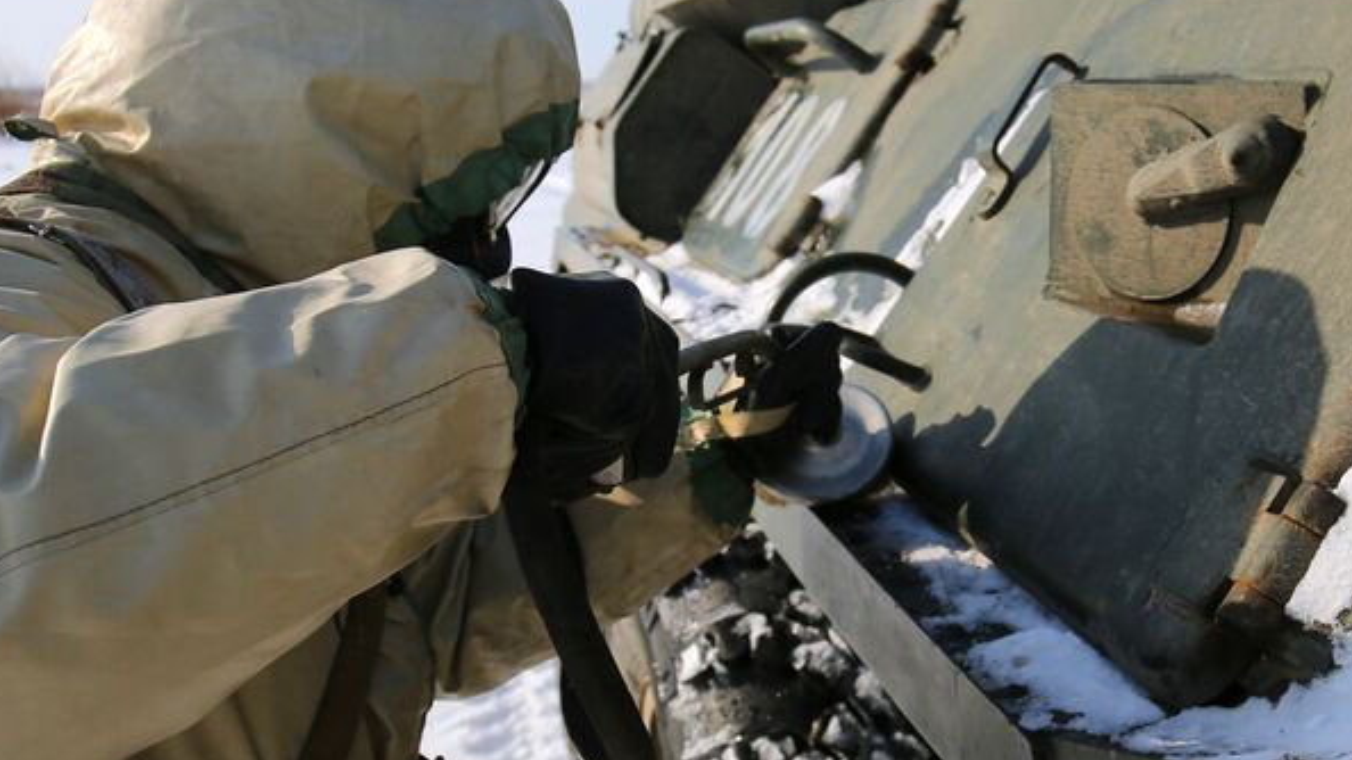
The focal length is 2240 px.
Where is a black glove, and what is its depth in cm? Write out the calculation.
Position in the image: (590, 383)
Opposite edges: (581, 274), (599, 485)
Size in pixels = √((599 − 581)² + (485 − 274)²) = 212 px
True size ≈ 12.8 cm
Depth = focal length × true size ÷ size in pixels = 2240 × 12.8 ÷ 212 = 135.2 cm
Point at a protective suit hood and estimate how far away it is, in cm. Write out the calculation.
Position in the image: (319, 69)
Opposite edges: (46, 101), (574, 37)
Size in pixels = √((574 − 46)² + (101 − 37)²) = 532 px
True size ≈ 33.5 cm
Depth = focal length × true size ÷ size in pixels = 2240 × 33.5 ÷ 532 = 141.1 cm
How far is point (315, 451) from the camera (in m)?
1.109
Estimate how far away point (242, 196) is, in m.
1.400
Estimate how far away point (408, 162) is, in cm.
145.9
